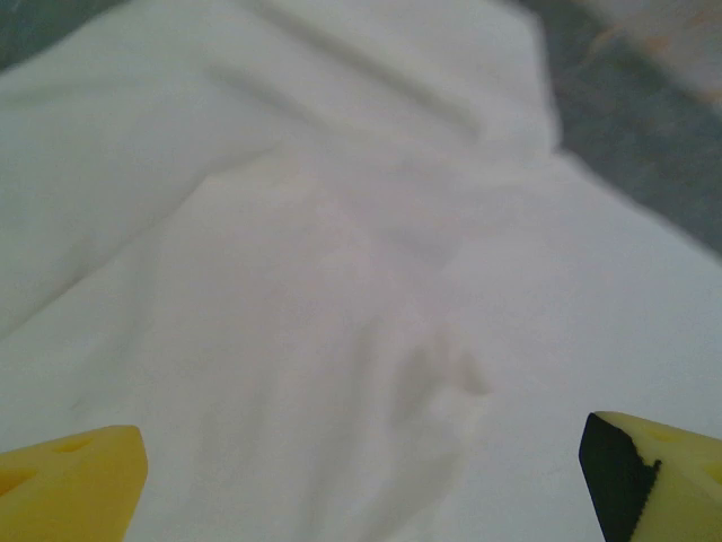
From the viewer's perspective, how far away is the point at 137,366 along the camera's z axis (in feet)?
0.608

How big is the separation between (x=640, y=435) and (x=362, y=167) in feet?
0.584

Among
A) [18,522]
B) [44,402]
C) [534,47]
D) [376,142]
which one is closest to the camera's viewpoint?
[18,522]

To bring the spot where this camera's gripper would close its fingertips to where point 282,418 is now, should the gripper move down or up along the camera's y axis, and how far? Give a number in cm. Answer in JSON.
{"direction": "down", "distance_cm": 3.3}

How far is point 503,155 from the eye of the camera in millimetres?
261

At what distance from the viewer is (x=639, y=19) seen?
0.996 feet

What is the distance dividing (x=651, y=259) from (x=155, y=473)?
1.056 feet

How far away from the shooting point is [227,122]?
205 mm

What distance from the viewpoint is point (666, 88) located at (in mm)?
317

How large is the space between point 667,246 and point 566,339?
0.370 ft

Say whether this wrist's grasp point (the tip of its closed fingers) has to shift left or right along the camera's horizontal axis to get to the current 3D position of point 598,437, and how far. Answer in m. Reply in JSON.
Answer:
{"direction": "right", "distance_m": 0.047}

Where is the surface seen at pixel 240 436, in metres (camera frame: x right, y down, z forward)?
(-0.051, 0.074, 0.198)

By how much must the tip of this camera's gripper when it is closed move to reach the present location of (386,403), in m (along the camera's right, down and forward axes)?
(0.014, 0.032, 0.130)

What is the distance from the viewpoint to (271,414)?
204 millimetres

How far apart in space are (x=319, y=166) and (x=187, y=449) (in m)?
0.143

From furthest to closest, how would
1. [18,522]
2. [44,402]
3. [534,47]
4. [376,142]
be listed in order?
[534,47], [376,142], [44,402], [18,522]

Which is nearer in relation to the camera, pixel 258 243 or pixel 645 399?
pixel 258 243

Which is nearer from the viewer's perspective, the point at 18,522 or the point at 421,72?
the point at 18,522

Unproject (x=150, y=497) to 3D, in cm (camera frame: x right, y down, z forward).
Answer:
(-8.6, 9.4, 18.4)

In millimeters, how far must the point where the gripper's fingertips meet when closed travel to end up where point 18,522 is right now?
58

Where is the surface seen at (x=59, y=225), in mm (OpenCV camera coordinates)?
(-120, -19, 179)

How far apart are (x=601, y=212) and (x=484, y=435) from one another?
0.530 ft

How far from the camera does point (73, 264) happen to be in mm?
180

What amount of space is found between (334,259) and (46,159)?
0.128 m

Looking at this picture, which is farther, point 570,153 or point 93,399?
point 570,153

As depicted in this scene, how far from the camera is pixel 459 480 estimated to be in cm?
23.6

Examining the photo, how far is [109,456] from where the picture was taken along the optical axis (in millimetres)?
83
